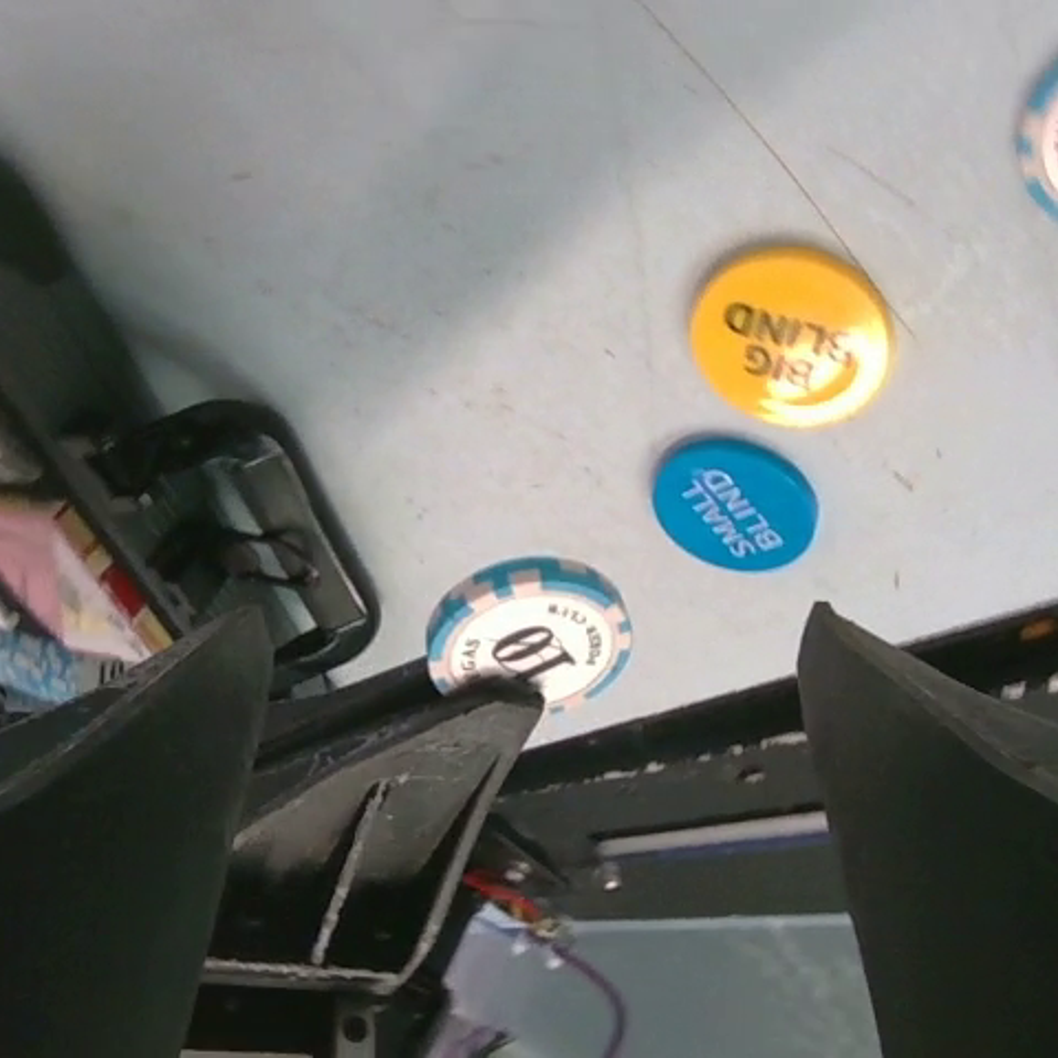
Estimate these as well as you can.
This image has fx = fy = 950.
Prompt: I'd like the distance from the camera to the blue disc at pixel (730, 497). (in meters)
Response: 0.281 m.

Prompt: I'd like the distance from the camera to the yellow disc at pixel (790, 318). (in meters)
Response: 0.231 m.

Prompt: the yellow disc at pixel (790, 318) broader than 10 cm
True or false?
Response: False.

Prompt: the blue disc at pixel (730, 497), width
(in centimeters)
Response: 5.0 cm.

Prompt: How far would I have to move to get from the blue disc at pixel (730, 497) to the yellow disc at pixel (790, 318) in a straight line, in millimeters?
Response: 65 mm.

